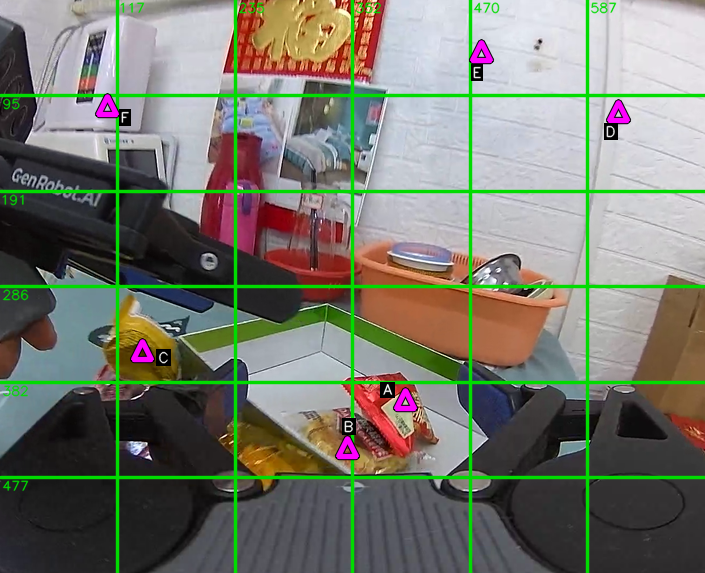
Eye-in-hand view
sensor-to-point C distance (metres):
0.296
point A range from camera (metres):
0.320
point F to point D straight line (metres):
1.052
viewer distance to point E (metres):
0.647
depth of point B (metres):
0.298
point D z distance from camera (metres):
0.591
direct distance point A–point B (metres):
0.062
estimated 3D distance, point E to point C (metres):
0.740
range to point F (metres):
0.693
